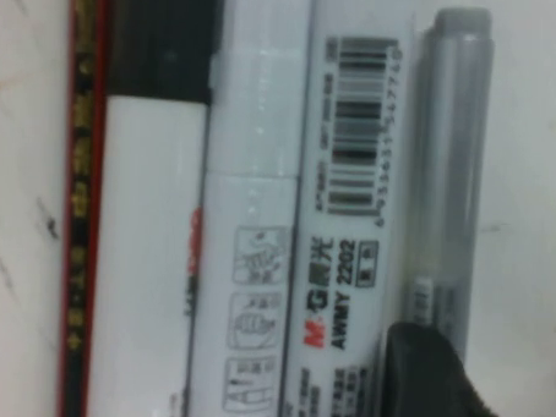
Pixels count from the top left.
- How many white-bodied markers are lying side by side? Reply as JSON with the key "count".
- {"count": 3}
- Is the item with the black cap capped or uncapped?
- It is capped.
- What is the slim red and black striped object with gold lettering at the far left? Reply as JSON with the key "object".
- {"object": "pencil"}
- Please determine how far apart the pen at column 451, row 166 and pixel column 37, row 229 are. I need it in millimetres.
- 69 mm
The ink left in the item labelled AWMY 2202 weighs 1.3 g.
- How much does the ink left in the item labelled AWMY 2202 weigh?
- The ink left in it weighs 1.3 g.
